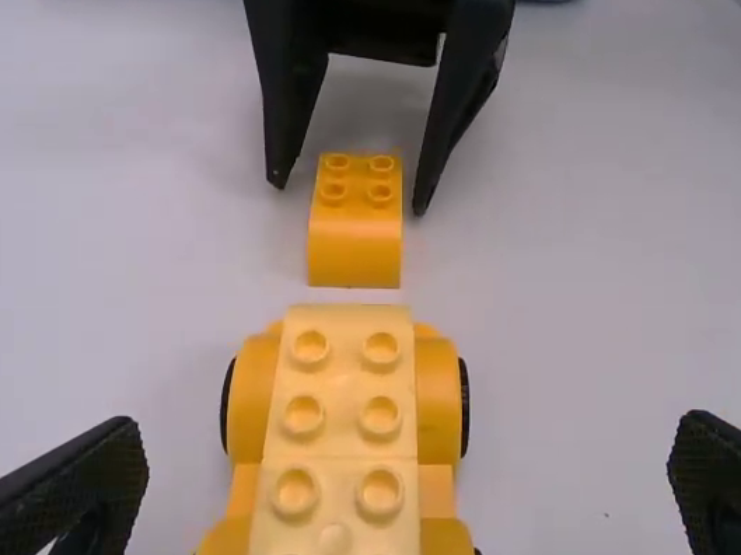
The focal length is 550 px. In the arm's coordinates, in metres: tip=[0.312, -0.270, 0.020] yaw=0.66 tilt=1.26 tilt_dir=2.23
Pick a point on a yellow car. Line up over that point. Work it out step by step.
Yellow car: pixel (338, 381)
Where the gripper would land: (410, 489)
Offset right in the image ≈ -0.016 m
Offset up in the image ≈ 0.024 m
Image right, in the arm's axes = (cos(yaw), sin(yaw)) = (cos(0.66), sin(0.66)) = (0.790, 0.613)
Image up, in the arm's axes = (-sin(yaw), cos(yaw)) = (-0.613, 0.790)
Move = offset right * image right + offset up * image up = -0.016 * (0.790, 0.613) + 0.024 * (-0.613, 0.790) = (-0.027, 0.009) m
Target = tip + move = (0.312, -0.270) + (-0.027, 0.009) = (0.285, -0.261) m
Distance to move = sqrt((-0.027)^2 + 0.009^2) = 0.028 m
Lined up already (within 0.02 m)? 0.028 >= 0.02, so no
